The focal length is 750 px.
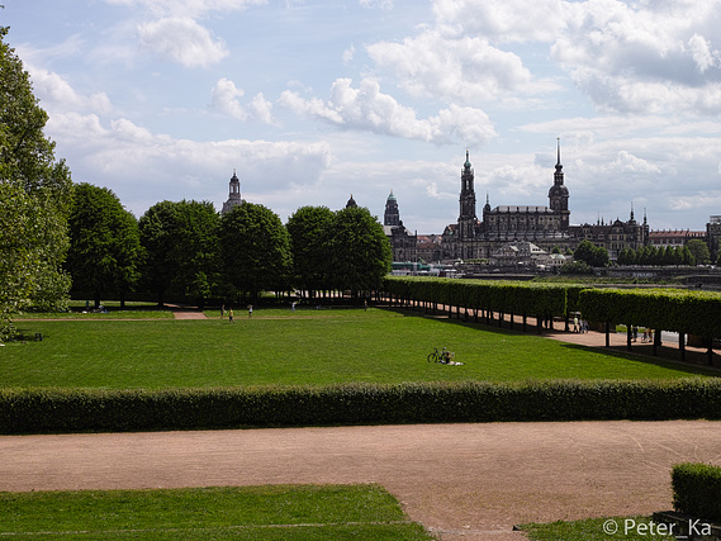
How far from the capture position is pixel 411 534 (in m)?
13.7

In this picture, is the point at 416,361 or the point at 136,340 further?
the point at 136,340

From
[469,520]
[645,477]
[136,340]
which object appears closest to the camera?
[469,520]

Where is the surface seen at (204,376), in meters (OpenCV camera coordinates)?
(-6.84, 4.68, 32.94)

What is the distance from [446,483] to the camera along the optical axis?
17.7 meters

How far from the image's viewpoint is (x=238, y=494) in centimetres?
1649

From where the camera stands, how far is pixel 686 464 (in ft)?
46.1

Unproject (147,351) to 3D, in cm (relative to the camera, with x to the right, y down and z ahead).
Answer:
(-1190, 454, 4200)

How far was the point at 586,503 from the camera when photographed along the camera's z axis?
629 inches

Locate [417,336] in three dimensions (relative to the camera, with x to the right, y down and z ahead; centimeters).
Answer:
(400, 462, 5231)

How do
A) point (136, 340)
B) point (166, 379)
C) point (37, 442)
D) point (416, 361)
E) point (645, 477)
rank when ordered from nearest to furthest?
point (645, 477) → point (37, 442) → point (166, 379) → point (416, 361) → point (136, 340)

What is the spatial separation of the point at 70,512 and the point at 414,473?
803 centimetres

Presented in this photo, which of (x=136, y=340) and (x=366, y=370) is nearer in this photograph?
(x=366, y=370)

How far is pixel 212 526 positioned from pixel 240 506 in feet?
4.80

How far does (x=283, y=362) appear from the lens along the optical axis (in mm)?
37481

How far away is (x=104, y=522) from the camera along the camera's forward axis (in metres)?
14.5

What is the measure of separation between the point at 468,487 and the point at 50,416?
14.2 metres

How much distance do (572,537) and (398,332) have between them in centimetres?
4212

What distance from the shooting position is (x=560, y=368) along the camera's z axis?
36.8 metres

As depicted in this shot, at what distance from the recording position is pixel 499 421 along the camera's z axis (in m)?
25.7

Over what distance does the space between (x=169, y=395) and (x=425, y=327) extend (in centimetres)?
3745

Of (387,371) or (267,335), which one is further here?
(267,335)

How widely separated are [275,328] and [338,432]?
34417 mm
